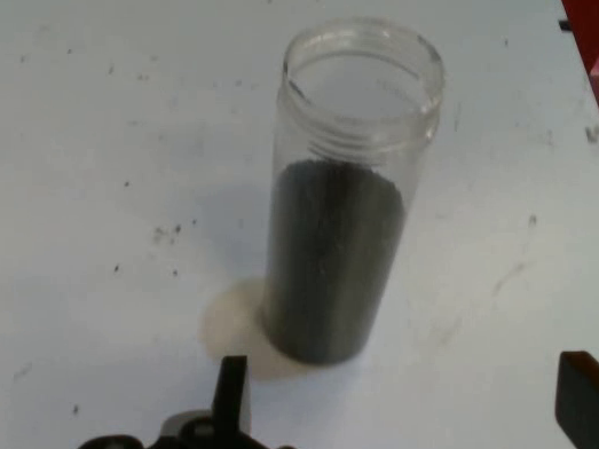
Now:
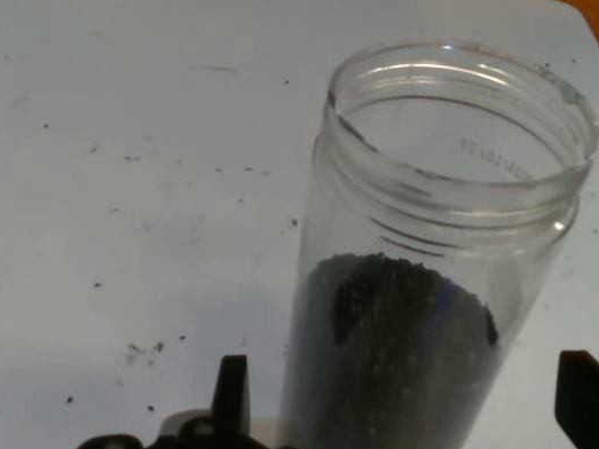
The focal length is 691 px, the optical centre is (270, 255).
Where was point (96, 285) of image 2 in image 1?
[125, 184]
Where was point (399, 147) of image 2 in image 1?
[335, 88]
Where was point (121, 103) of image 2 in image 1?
[125, 26]
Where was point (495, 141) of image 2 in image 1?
[397, 83]
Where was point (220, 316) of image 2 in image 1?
[222, 205]
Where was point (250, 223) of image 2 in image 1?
[241, 129]
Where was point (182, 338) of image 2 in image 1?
[194, 222]
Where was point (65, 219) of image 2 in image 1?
[92, 132]
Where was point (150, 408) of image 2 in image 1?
[175, 272]
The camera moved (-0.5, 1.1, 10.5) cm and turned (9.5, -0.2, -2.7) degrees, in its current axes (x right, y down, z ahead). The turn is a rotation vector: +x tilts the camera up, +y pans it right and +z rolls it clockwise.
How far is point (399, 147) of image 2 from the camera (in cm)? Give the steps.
Match in image 1: (335, 88)
Lens distortion: small
Without the rotation = (335, 88) rotated by (-9.5, 0.2, 2.7) degrees = (341, 209)
Shift in y = 209 - 147 = 62 px
Pixels from centre = 209 - 255 = -46 px
Depth = (focal length * move down - pixels from centre * move ahead) / shift = (691 * 1.1 - (-46) * 10.5) / 62 = (760.1 - (-483)) / 62 = 1243.1 / 62 = 20.0 cm
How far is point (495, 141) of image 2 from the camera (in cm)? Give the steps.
Match in image 1: (397, 83)
Lens distortion: small
Without the rotation = (397, 83) rotated by (-9.5, 0.2, 2.7) degrees = (401, 207)
Shift in x = 401 - 495 = -94 px
Pixels from centre = 401 - 270 = 131 px
Depth = (focal length * move right - pixels from centre * move ahead) / shift = (691 * (-0.5) - 131 * 10.5) / (-94) = (-345.5 - 1375.5) / (-94) = -1721 / (-94) = 18.3 cm
